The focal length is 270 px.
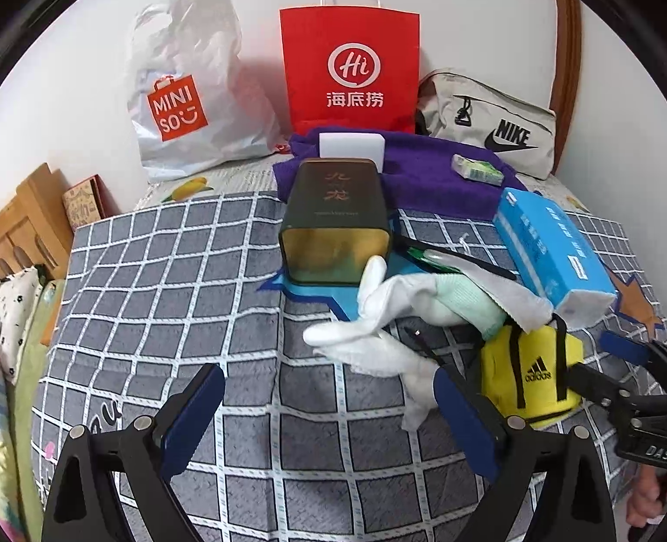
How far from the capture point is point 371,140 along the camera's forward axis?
0.983 ft

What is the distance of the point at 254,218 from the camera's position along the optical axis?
27.3cm

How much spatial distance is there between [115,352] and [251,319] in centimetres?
13.4

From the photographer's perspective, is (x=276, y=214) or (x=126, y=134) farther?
(x=126, y=134)

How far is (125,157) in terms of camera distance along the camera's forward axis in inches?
18.92

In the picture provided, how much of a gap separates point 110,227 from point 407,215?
0.387m

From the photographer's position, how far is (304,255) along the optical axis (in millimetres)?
202

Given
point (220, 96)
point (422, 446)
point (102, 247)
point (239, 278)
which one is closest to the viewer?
point (422, 446)

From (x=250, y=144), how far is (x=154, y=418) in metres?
0.416

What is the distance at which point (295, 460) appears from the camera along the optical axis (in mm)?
119

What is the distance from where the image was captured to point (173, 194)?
0.351 m

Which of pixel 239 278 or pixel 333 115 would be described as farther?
pixel 333 115

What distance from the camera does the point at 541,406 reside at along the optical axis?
0.127m

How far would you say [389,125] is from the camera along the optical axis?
429 mm

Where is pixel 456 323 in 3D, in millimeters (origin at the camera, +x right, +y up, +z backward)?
(85, -35, -168)

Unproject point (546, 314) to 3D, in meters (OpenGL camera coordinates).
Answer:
(0.155, -0.028, -0.147)

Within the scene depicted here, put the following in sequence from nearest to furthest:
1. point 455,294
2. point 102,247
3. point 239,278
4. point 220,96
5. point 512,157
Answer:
point 455,294 → point 239,278 → point 102,247 → point 220,96 → point 512,157

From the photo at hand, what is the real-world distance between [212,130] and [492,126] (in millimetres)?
486

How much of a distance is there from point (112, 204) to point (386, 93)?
748mm

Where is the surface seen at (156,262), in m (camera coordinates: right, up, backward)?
(-0.190, 0.013, -0.243)

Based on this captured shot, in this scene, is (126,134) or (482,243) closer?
(482,243)

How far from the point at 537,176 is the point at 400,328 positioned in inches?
20.98

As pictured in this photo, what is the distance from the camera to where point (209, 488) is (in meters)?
0.109
